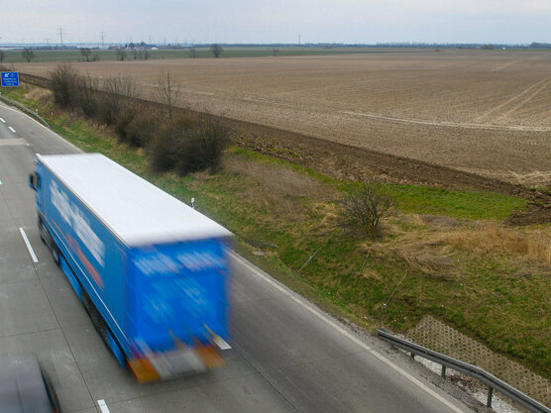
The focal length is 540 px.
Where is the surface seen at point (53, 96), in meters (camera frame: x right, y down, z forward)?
(-20.62, -10.19, 49.73)

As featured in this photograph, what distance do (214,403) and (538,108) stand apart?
147 ft

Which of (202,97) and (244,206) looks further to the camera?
(202,97)

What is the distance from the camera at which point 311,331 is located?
11.2m

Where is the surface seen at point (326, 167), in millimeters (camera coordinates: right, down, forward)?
(2324, -1763, 24614)

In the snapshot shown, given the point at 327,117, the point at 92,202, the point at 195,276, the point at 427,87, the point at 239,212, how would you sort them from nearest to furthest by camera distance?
the point at 195,276 < the point at 92,202 < the point at 239,212 < the point at 327,117 < the point at 427,87

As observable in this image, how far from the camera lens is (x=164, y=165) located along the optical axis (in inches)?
1004

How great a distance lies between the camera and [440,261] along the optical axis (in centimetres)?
1336

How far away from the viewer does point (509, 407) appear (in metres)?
8.97

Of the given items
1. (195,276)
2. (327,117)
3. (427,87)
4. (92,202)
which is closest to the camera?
(195,276)

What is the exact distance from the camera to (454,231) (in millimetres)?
15278

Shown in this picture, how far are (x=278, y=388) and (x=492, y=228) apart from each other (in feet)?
28.9

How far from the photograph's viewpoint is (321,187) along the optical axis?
69.5ft

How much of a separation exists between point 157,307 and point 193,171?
55.2ft

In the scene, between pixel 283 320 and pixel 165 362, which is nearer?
pixel 165 362

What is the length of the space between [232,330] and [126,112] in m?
23.4

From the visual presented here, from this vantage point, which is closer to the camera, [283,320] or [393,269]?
[283,320]

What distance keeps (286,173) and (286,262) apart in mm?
7526

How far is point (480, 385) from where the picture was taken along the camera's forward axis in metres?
9.68

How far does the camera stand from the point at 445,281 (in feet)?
41.9

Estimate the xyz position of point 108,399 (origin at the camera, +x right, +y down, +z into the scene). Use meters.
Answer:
(-2.68, 3.10, 8.63)

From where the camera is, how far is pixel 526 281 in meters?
12.1

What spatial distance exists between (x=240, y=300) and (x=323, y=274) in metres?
3.05
